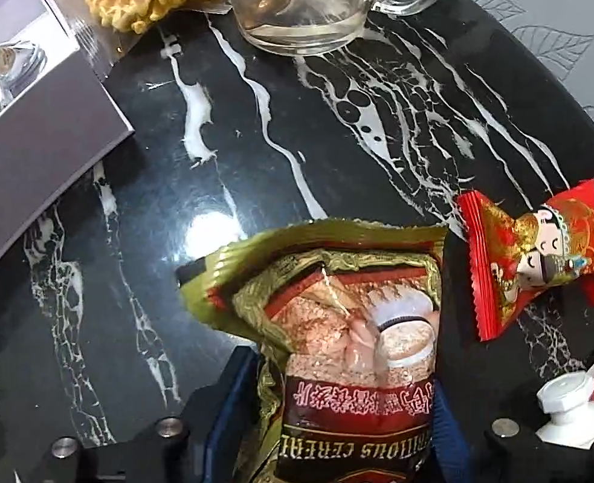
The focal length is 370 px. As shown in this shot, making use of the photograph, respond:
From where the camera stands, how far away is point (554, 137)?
6.23 inches

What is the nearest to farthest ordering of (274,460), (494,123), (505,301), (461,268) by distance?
(274,460)
(505,301)
(461,268)
(494,123)

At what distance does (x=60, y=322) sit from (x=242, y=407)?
0.098 meters

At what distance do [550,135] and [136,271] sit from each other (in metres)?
0.211

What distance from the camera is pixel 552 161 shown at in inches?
5.99

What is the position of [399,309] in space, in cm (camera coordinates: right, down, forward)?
(2.8, 1.8, 9.7)

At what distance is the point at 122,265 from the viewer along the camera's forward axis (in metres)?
0.141

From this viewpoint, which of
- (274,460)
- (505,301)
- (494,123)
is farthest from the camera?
(494,123)

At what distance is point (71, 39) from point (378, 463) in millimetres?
183

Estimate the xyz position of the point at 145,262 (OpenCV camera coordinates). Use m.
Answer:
(-0.061, 0.008, 0.141)

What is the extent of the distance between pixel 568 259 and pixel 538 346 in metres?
0.043

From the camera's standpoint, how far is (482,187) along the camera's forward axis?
0.483 ft

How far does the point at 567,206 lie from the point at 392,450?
0.104 meters

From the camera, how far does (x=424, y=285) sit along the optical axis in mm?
104

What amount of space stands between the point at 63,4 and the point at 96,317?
0.212 metres

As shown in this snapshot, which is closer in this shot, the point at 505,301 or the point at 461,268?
the point at 505,301

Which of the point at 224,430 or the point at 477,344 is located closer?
the point at 224,430

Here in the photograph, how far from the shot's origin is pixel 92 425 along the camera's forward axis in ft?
0.388

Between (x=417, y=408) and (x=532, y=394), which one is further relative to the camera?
(x=532, y=394)

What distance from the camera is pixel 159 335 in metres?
0.130

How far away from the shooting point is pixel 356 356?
0.085 meters

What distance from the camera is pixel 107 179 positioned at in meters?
0.156

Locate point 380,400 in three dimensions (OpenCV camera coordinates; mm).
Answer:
(20, 38, 81)
